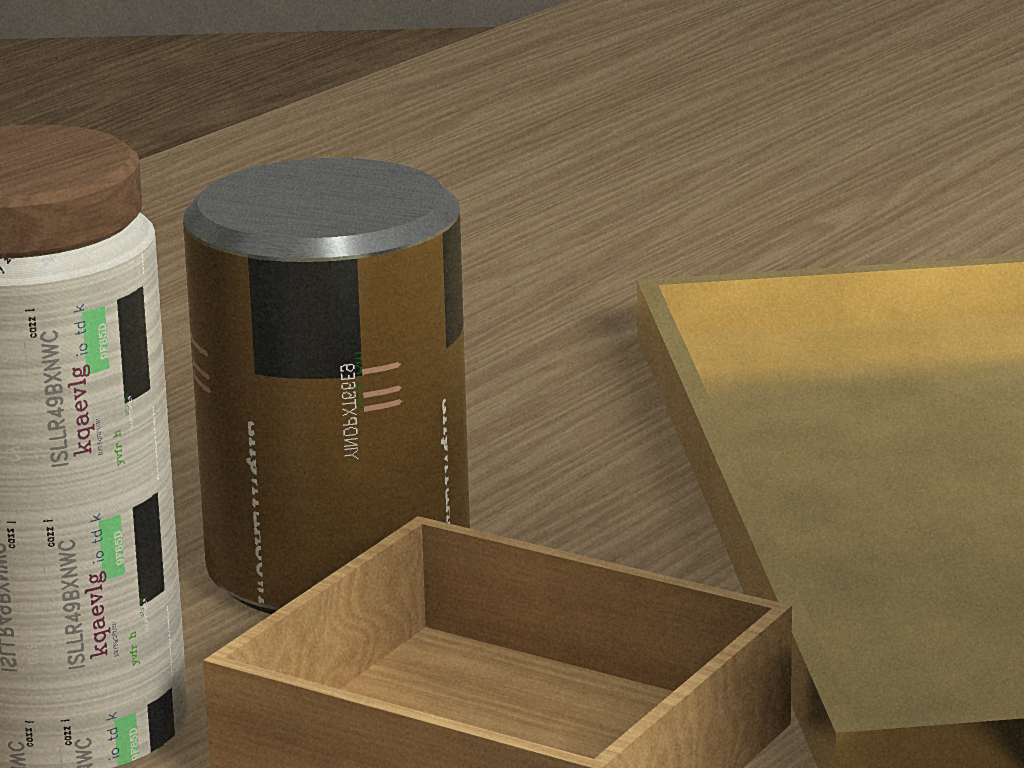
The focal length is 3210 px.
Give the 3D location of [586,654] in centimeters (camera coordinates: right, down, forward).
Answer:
(1.9, 7.0, 83.2)

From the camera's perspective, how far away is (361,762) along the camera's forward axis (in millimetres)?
760

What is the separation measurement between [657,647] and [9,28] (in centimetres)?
309.8

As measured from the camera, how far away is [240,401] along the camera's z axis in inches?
33.39

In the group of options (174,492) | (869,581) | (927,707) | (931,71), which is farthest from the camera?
(931,71)

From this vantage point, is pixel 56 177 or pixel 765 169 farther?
pixel 765 169

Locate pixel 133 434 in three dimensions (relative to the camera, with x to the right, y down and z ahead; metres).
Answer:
(-0.090, 0.012, 0.760)

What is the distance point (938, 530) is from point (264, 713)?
22.8cm

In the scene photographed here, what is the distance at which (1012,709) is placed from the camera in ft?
2.528

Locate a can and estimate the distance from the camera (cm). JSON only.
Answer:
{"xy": [323, 367], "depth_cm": 83.7}

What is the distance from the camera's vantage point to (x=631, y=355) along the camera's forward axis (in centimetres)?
104.3

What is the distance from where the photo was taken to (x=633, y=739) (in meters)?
0.735

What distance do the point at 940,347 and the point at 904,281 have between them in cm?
3.0

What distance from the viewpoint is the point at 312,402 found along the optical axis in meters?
0.841

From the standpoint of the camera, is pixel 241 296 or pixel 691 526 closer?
pixel 241 296

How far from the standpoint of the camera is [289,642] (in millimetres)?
801

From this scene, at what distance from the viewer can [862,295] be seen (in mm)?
1054

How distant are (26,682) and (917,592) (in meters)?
0.248
